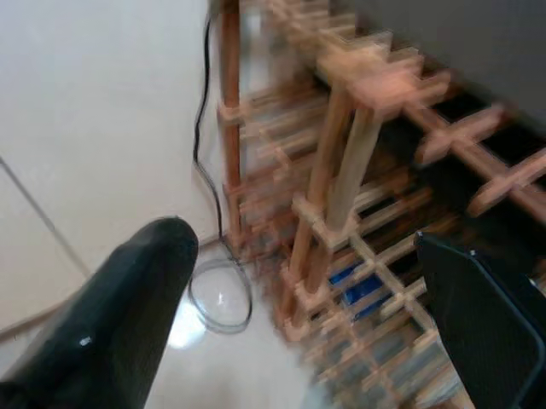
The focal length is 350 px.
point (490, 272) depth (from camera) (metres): 0.072
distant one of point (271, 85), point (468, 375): point (271, 85)
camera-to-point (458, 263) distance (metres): 0.081
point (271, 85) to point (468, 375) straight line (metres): 0.511
